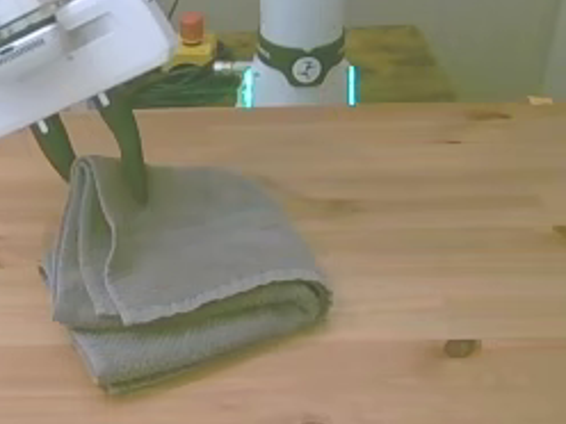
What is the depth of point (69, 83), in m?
0.715
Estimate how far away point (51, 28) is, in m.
0.703
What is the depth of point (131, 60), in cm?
69.9
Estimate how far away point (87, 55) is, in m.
0.705
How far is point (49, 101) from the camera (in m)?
0.724
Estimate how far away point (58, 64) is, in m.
0.712
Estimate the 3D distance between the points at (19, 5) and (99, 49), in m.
0.069
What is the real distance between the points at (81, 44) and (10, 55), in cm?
6.1
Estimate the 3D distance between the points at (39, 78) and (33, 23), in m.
0.046
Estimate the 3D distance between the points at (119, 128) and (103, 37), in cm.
7.6
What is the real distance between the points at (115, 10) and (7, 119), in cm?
13.0
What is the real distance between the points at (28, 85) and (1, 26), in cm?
5.9
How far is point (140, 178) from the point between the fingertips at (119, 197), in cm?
3.2
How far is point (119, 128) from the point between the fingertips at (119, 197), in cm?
6.6
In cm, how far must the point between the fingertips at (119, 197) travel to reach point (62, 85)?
11.0
